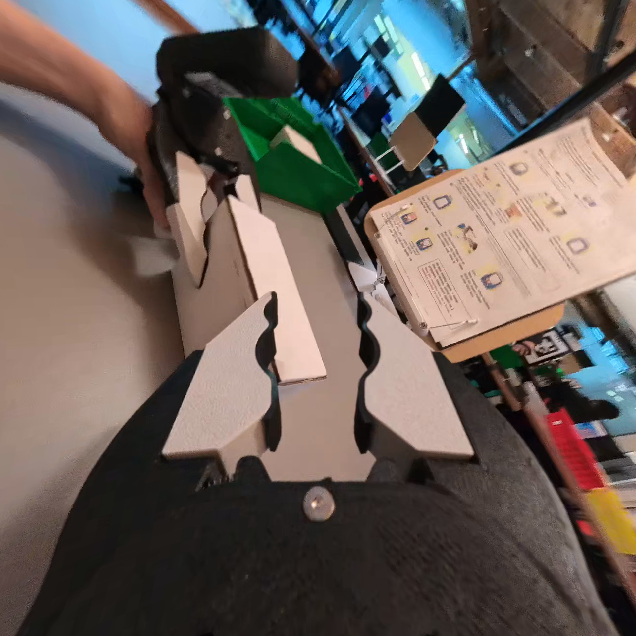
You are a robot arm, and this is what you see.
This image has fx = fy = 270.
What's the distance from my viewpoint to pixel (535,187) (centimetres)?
48.8 cm.
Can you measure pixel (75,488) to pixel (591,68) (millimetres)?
6431 mm.
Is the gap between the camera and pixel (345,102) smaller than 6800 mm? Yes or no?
Yes.
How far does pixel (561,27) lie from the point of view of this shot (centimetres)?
396.4 cm.
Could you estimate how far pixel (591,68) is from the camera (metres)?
3.730 m.
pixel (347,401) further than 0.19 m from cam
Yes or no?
Yes.
